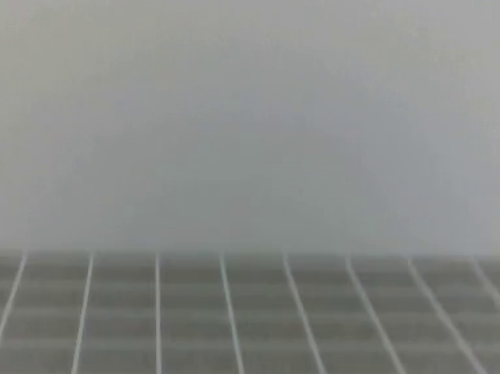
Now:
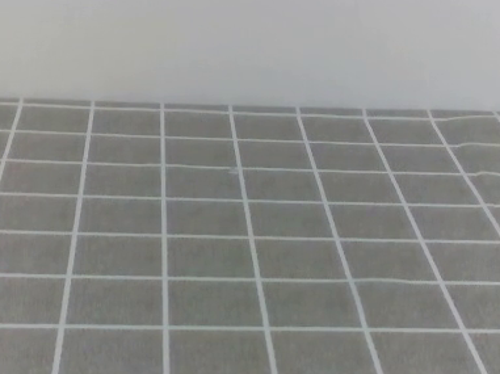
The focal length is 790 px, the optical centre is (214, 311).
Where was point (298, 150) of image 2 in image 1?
[287, 291]
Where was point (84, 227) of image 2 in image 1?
[82, 372]
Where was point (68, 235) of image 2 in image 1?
out of view
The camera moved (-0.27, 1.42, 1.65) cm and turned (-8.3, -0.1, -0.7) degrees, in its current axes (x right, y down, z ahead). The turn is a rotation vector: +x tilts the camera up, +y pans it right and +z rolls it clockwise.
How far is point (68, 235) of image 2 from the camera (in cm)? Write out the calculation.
Same point in image 1: out of view, so can't triangulate
Depth ≈ 43.6 cm
